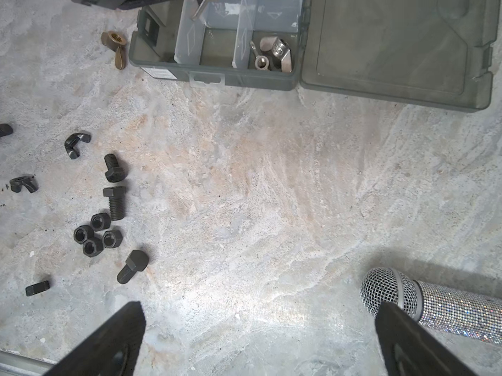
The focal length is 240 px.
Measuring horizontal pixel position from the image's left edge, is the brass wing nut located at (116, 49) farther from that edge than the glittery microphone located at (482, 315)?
no

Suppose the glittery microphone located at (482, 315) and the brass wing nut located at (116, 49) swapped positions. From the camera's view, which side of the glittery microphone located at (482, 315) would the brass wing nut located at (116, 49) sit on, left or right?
right

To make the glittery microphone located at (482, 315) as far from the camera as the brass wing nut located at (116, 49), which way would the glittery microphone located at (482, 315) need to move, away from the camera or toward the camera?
away from the camera

